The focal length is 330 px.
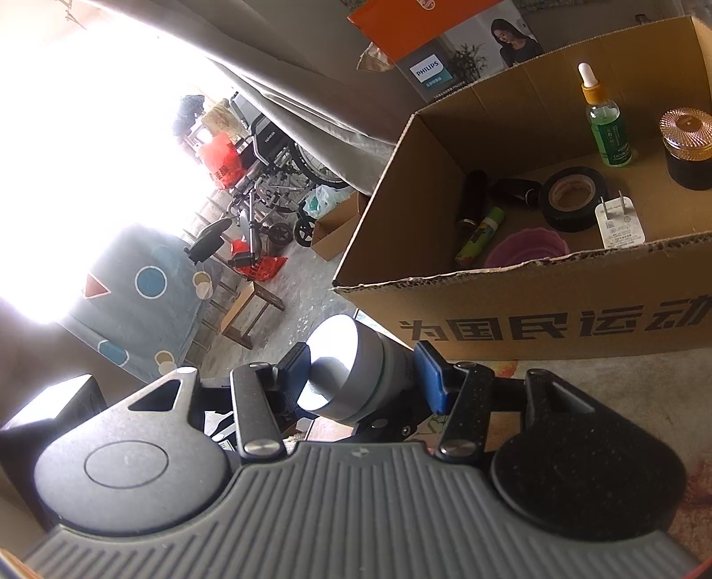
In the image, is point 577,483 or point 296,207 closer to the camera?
point 577,483

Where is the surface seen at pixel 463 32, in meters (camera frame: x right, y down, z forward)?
(0.311, -0.718, 0.774)

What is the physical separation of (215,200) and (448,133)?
2264 millimetres

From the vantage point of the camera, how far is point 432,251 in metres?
0.289

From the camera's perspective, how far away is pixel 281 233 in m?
2.085

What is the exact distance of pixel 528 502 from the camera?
0.039 m

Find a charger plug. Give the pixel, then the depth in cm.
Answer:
(620, 222), 15.4 cm

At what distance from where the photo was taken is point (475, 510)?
0.131ft

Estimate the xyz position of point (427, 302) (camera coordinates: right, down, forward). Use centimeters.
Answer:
(3.6, 1.6, 17.5)

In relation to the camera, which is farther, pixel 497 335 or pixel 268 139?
pixel 268 139

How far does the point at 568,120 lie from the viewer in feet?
0.810

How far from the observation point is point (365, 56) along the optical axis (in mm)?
937

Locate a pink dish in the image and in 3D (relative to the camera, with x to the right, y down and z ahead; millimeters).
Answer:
(527, 247), at (133, -19, 242)

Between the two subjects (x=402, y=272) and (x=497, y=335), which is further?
(x=402, y=272)

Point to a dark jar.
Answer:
[689,148]

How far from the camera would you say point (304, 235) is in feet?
5.971

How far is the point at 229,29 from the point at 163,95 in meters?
1.170

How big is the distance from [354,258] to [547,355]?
0.475 feet

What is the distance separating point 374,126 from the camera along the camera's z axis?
1.325m

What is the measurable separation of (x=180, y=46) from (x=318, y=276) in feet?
4.144
